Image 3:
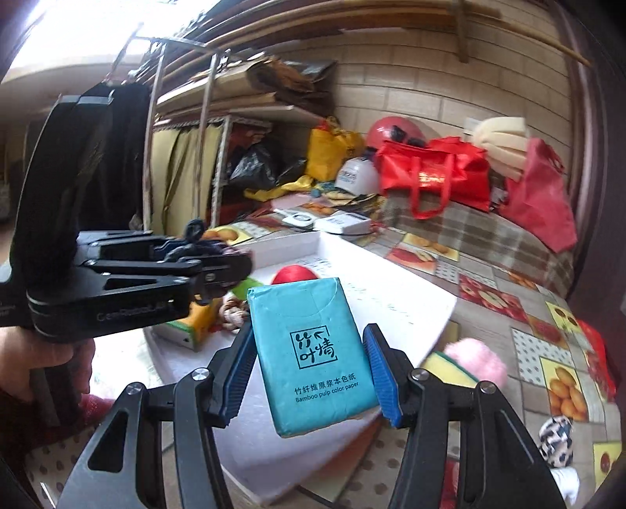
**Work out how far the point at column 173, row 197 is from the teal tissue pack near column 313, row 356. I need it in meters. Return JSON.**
{"answer_m": 1.546}

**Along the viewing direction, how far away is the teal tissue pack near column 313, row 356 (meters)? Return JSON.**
{"answer_m": 0.099}

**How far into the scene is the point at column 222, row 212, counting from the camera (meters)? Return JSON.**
{"answer_m": 1.152}

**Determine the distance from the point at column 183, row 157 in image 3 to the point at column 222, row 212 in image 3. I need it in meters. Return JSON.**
{"answer_m": 0.461}

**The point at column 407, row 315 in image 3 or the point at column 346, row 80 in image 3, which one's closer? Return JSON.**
{"answer": "point at column 407, row 315 in image 3"}

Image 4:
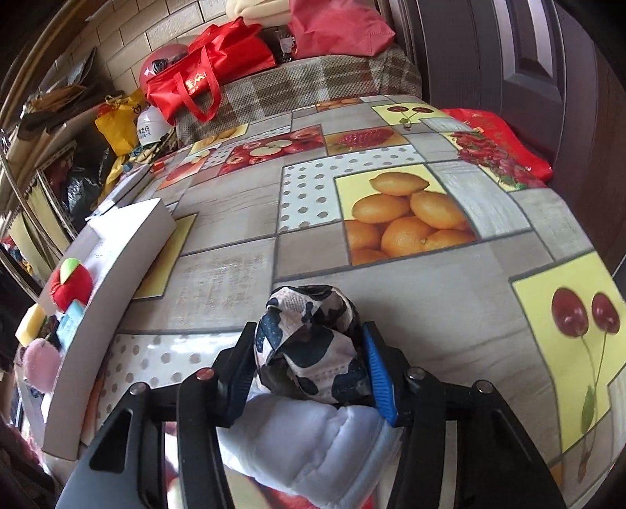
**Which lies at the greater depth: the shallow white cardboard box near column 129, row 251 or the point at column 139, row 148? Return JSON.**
{"answer": "point at column 139, row 148"}

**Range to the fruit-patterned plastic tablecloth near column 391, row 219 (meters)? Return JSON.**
{"answer_m": 0.177}

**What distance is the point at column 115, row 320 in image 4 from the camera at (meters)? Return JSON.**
{"answer_m": 0.168}

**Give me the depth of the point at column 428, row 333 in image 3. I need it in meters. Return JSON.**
{"answer_m": 0.255}

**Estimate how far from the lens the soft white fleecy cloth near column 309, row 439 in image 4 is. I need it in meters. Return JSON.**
{"answer_m": 0.064}

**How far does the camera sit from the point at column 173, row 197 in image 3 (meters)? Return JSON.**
{"answer_m": 1.300}

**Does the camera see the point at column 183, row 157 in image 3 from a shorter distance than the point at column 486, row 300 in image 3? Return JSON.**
{"answer": false}

